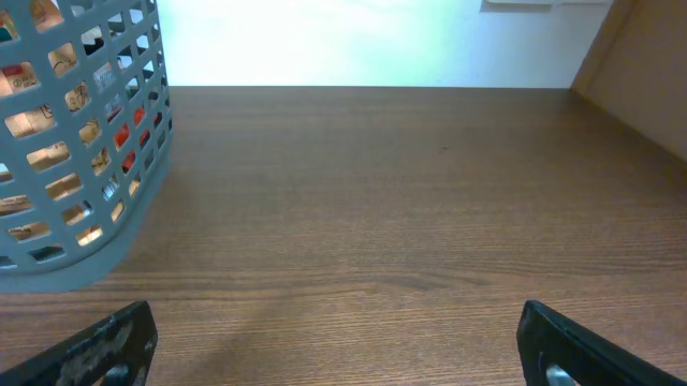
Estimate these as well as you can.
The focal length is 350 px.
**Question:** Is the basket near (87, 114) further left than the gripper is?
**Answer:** yes

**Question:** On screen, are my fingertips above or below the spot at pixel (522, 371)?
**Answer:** The fingertips appear above the spot at pixel (522, 371) in the frame.

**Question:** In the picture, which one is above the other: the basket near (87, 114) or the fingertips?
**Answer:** The basket near (87, 114) appears above the fingertips in the picture.

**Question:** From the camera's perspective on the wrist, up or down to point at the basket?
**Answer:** Move the hand up.

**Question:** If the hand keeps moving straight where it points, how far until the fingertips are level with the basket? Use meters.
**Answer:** 0.15 meters along the approach axis.

